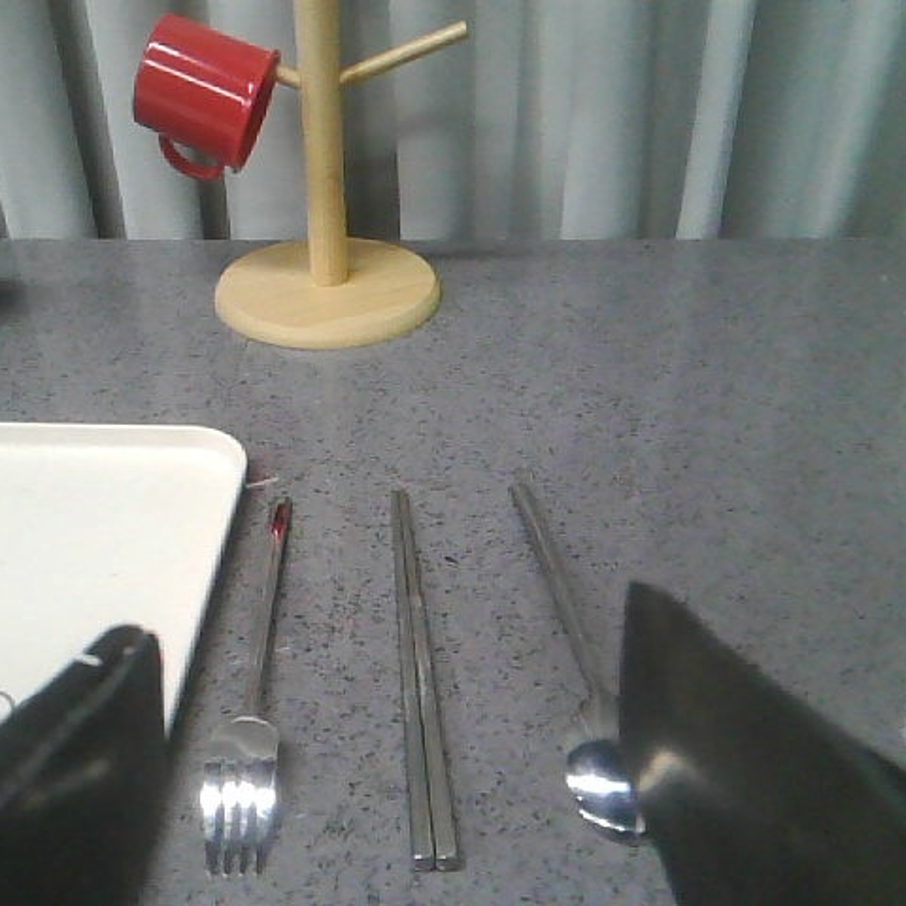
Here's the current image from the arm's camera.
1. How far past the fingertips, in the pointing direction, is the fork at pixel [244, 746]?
It's 158 mm.
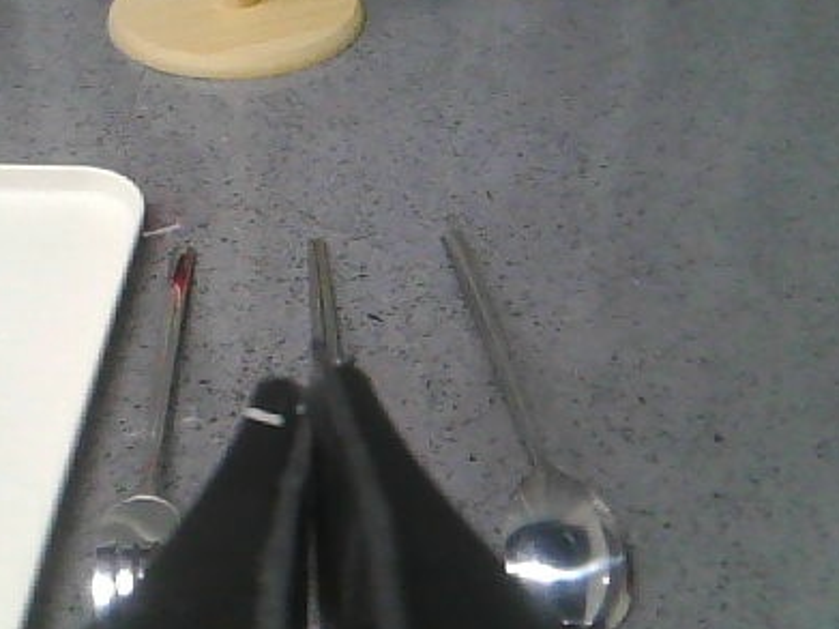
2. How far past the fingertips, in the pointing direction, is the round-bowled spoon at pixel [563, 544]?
It's 163 mm.
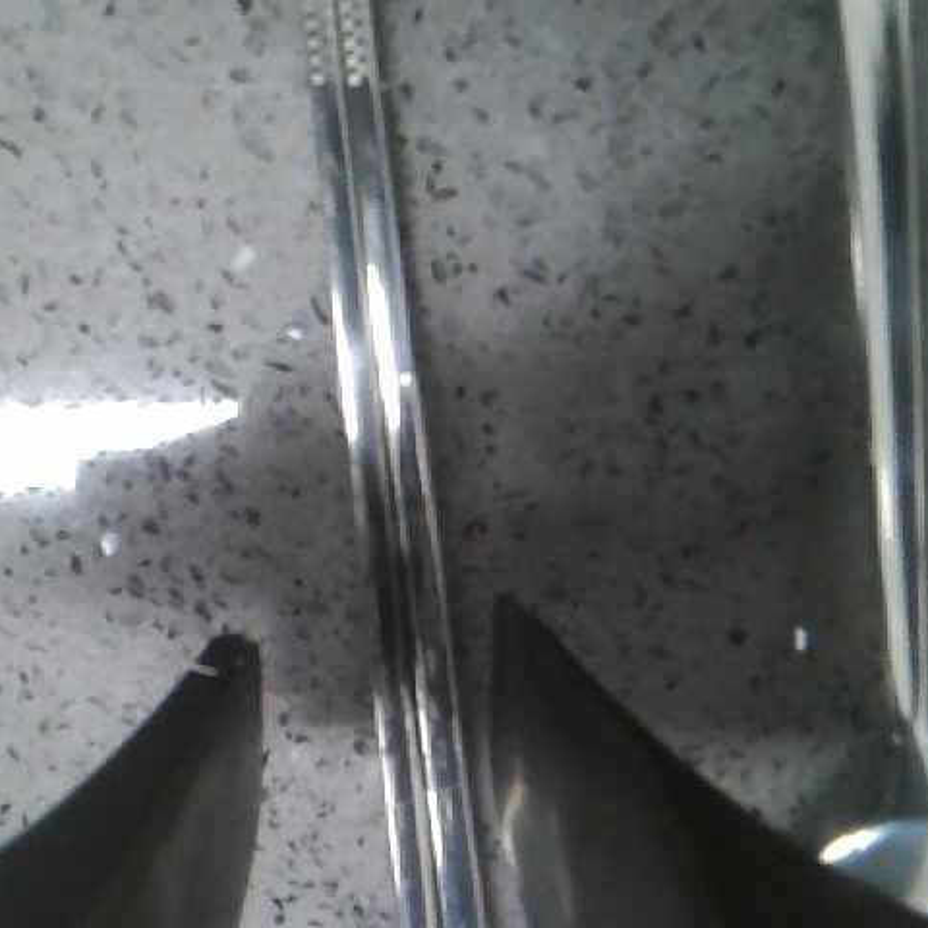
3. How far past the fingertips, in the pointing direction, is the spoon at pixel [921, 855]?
It's 12 mm.
